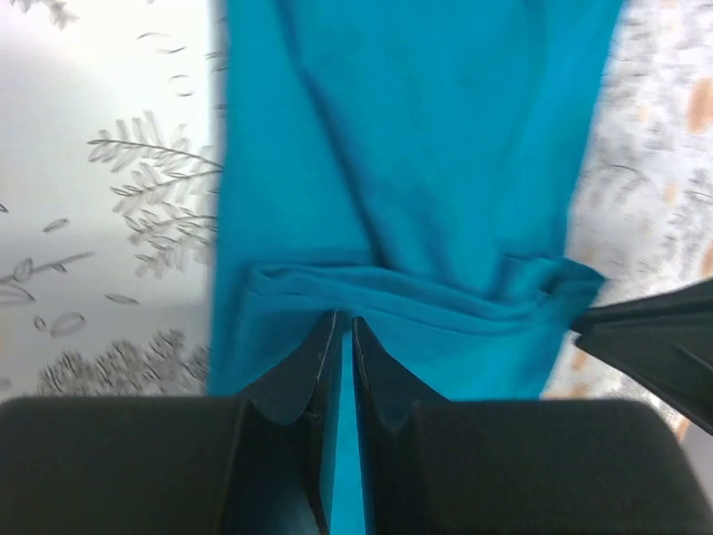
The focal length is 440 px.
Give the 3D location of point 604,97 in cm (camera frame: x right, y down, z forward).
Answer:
(14.7, -10.0, 24.8)

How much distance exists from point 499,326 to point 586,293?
7.6 cm

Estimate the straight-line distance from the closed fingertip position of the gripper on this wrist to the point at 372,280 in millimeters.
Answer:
30

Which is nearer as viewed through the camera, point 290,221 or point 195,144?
point 195,144

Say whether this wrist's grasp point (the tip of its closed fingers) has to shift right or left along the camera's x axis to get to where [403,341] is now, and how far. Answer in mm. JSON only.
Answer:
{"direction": "right", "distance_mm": 26}

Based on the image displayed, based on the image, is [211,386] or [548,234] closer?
[211,386]

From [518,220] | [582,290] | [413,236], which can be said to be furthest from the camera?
[582,290]

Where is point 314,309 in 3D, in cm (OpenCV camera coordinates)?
(-1.2, 1.4, 16.5)

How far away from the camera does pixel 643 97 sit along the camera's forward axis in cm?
27.4

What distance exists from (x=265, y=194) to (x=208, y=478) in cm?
11.8

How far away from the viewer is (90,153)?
11.4 centimetres

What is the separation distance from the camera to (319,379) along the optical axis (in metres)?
0.095

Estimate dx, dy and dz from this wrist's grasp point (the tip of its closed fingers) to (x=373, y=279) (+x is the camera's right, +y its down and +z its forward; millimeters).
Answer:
(12, -15, 24)

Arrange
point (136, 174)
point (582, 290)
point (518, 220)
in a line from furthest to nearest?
point (582, 290) → point (518, 220) → point (136, 174)

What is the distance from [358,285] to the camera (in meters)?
0.170

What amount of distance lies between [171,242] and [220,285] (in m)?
0.021

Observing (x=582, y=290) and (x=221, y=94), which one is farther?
(x=582, y=290)

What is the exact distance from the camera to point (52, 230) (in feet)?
0.373

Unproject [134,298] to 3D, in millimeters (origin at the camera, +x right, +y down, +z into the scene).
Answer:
(-64, 8, 130)

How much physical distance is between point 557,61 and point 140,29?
0.623 ft

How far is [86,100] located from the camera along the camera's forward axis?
0.111 m

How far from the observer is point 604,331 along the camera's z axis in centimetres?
18.4

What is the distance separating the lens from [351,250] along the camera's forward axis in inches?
6.69

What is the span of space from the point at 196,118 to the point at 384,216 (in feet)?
0.254

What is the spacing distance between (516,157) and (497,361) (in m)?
0.106

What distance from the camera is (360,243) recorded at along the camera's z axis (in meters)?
0.172

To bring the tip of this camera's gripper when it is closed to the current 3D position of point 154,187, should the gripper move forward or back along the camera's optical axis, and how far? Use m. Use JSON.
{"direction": "back", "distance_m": 0.024}
